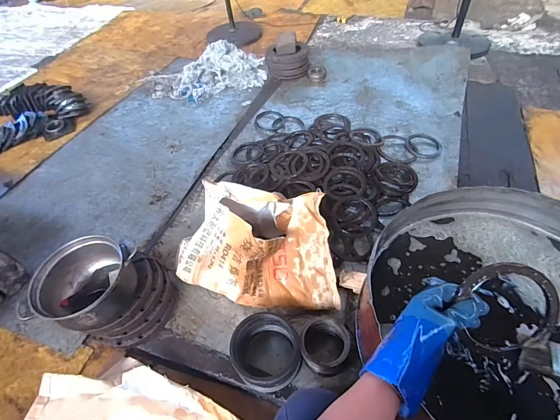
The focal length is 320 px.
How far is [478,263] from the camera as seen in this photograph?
2.295 feet

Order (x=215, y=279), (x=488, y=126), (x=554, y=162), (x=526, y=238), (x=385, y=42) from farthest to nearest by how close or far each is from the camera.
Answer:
(x=385, y=42), (x=488, y=126), (x=554, y=162), (x=215, y=279), (x=526, y=238)

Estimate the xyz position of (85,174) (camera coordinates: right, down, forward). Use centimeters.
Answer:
(-83.1, -15.0, 134.8)

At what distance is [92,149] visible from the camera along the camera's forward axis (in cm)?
144.3

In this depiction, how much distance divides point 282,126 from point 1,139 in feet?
4.202

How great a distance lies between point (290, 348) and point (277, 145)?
79.6 centimetres

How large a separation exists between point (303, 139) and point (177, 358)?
93.8 centimetres

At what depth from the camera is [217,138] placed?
1.466 meters

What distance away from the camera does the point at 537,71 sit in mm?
1489

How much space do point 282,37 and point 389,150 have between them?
0.816 m

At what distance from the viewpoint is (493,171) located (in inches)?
46.50

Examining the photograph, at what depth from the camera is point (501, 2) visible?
212.7 centimetres

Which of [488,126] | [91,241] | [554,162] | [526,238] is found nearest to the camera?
[526,238]

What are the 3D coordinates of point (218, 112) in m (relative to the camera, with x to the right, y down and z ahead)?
(-0.307, -0.489, 1.587)

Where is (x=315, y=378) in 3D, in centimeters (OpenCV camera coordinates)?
(8.9, 42.8, 80.4)

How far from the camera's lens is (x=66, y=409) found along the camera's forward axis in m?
0.704

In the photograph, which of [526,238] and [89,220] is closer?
[526,238]

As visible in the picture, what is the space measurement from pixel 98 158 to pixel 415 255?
1349 millimetres

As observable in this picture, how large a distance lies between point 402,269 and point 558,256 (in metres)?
0.329

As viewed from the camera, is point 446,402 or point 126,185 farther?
point 126,185

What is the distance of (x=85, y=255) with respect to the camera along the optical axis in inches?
33.49

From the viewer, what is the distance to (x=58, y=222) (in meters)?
1.185

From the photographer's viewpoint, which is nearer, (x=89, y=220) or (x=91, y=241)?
(x=91, y=241)
